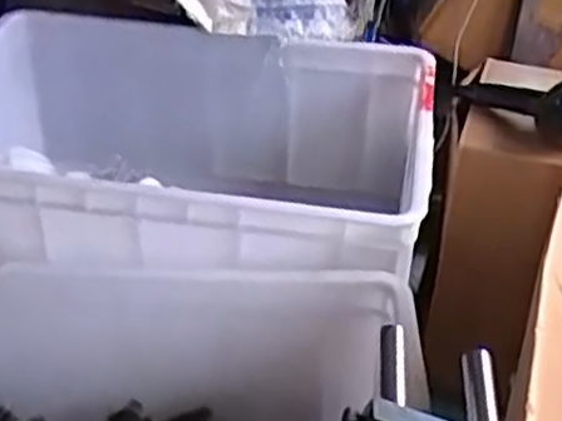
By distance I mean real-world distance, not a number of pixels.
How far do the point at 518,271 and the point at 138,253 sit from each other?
60.7 cm

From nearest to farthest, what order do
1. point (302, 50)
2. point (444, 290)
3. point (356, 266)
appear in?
point (356, 266)
point (302, 50)
point (444, 290)

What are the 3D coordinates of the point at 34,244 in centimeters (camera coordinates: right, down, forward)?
(-27.2, 3.8, 101.6)

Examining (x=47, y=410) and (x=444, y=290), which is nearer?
(x=47, y=410)

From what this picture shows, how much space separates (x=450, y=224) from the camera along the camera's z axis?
1.397 meters

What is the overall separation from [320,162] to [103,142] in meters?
0.328

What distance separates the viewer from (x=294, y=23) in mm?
1288

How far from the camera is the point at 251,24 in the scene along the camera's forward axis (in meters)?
1.291

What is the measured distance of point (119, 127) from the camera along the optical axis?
4.529 ft

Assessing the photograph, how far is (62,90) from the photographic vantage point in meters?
1.363

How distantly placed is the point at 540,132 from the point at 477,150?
0.281 feet

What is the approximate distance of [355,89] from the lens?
4.292 feet

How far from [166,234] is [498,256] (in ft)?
1.874

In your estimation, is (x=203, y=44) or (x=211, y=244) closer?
(x=211, y=244)

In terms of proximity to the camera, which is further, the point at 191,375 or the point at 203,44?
the point at 203,44

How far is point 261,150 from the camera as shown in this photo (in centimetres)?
138.5

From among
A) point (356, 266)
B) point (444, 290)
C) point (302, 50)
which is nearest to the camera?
point (356, 266)

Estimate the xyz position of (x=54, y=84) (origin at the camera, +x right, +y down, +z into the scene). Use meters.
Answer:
(-0.334, -0.186, 1.360)

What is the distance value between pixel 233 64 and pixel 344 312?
497mm

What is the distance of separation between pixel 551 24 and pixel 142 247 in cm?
84.1

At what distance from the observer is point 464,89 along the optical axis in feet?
4.279

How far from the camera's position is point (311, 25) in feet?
4.237

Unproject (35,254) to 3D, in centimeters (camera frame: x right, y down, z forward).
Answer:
(-27.3, 5.0, 102.3)
